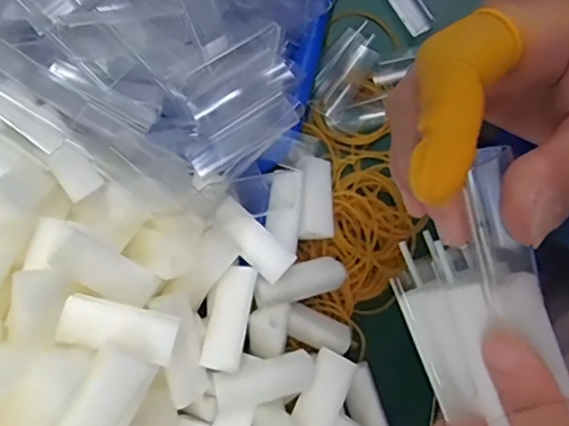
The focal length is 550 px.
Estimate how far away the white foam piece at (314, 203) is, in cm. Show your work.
Opposite edges: (316, 156), (316, 239)
Physical span ≈ 4.6 cm
Span in the image = 239 - 156 = 83 px
Depth = focal length × physical span / span in the image = 550 × 4.6 / 83 = 30.5 cm
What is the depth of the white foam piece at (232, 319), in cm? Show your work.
Opposite edges: (236, 266), (216, 371)
Physical span ≈ 5.0 cm
Span in the image = √((236 - 216)² + (371 - 266)²) = 107 px
Depth = focal length × physical span / span in the image = 550 × 5.0 / 107 = 25.7 cm
